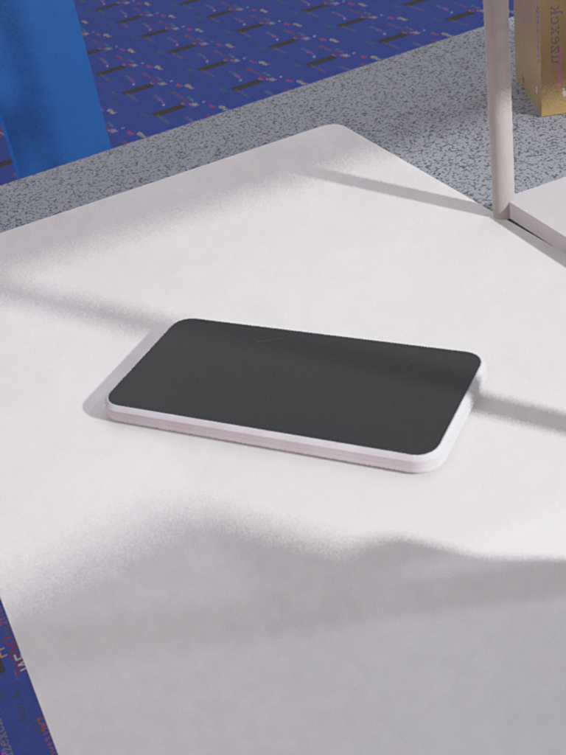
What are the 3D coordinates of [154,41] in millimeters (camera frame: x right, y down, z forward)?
(-376, -982, 3142)

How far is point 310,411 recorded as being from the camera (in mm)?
415

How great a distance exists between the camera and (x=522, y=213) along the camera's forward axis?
1.715 ft

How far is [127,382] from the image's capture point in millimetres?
451

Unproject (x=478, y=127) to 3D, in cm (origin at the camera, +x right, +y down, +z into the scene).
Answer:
(11.6, -14.8, 63.9)

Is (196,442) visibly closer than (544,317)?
Yes

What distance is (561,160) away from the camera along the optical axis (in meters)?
0.59

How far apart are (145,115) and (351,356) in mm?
2320

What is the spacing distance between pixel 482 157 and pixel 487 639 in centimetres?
35.1

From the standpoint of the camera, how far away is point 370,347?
445 millimetres

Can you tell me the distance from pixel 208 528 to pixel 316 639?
6.8 centimetres

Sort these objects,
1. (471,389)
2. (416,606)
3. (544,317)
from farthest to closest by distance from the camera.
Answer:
(544,317) > (471,389) > (416,606)

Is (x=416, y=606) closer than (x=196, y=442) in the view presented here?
Yes

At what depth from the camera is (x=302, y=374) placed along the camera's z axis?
436 mm

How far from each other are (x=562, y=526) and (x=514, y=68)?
439mm

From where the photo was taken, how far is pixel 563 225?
0.50 m

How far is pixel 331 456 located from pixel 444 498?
4.7 centimetres

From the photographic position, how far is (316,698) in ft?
1.03

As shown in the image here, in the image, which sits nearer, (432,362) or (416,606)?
(416,606)

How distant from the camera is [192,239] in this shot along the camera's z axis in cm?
57.1

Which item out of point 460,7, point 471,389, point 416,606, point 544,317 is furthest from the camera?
point 460,7

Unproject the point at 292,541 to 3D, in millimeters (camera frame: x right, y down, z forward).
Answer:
(3, 56, 369)
